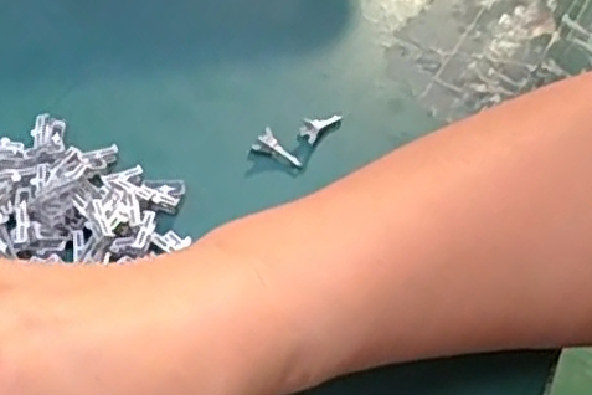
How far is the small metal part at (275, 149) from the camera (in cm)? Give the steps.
Opposite edges: (263, 131), (300, 169)
Actual span ≈ 2.1 cm
Apparent span = √((300 − 263)² + (169 − 131)²) = 53 px
Focal length ≈ 810 px
Distance = focal length × actual span ÷ apparent span = 810 × 2.1 ÷ 53 = 32.1 cm
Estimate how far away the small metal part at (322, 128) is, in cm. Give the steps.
Opposite edges: (303, 143), (339, 114)
Actual span ≈ 1.9 cm
Apparent span = √((339 − 303)² + (143 − 114)²) = 46 px
Distance = focal length × actual span ÷ apparent span = 810 × 1.9 ÷ 46 = 33.5 cm
